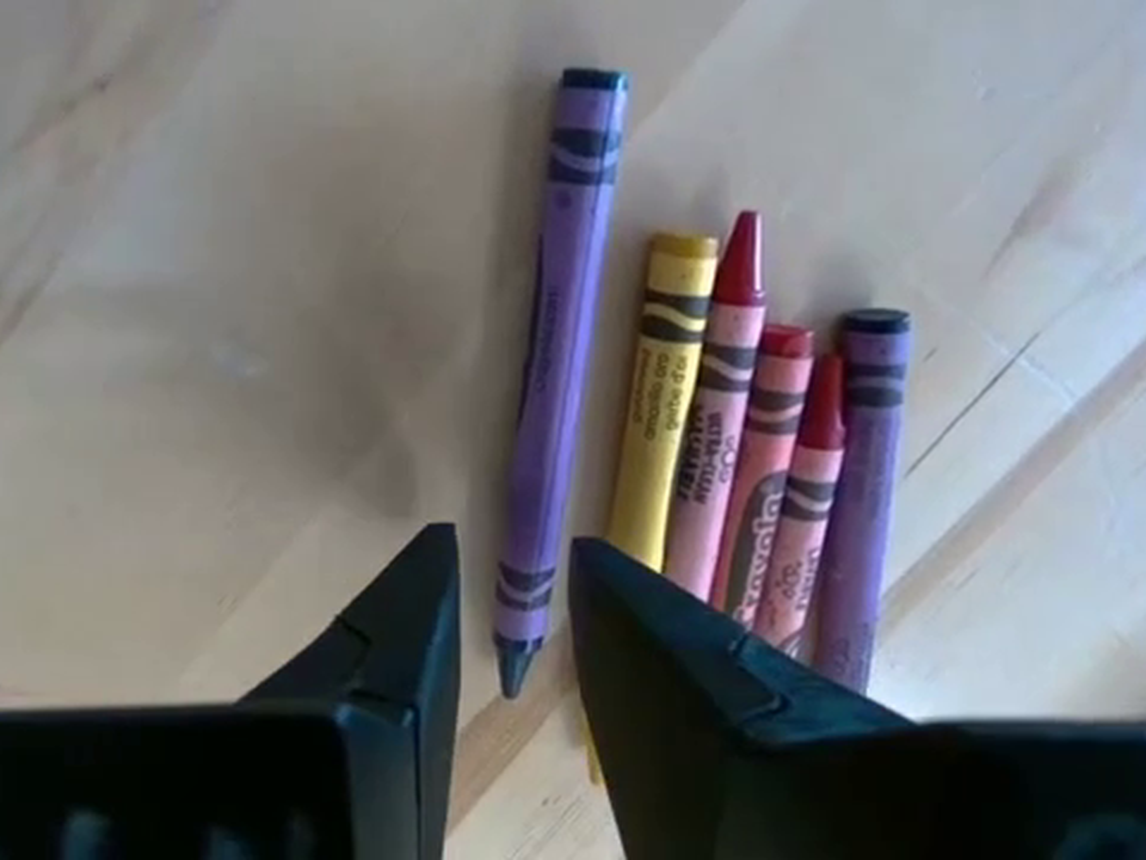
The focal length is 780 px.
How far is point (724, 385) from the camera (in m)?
0.110
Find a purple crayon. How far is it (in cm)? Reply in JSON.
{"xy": [593, 91], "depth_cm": 9.6}
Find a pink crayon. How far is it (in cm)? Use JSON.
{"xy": [736, 321], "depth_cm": 10.7}
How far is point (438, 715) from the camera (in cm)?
7.1
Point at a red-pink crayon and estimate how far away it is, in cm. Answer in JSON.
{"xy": [784, 371], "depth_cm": 11.1}
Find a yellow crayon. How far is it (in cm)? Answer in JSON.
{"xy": [681, 254], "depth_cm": 10.3}
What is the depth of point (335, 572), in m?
0.117
